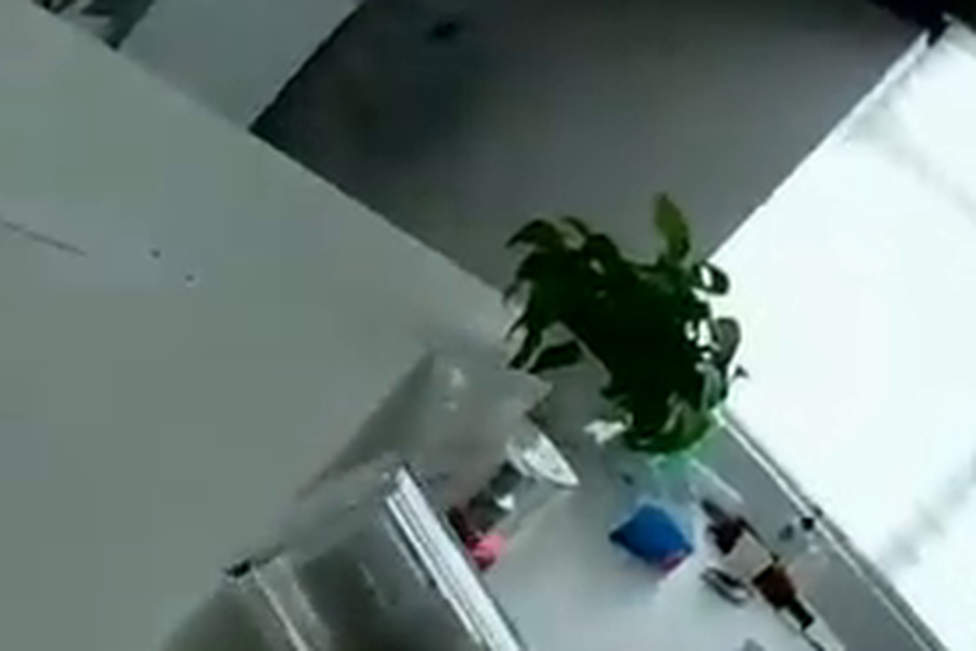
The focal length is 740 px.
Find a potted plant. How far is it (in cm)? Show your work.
Location: (606, 313)
Edges: (604, 233), (646, 453)
Apparent span = sqrt((646 - 604)**2 + (453 - 233)**2) = 224 px
Physical span ~ 32.2 cm
Depth = focal length * physical span / apparent span = 740 * 32.2 / 224 = 106.4 cm
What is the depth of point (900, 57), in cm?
239.9
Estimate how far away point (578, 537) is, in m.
0.784
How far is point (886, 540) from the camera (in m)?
2.139
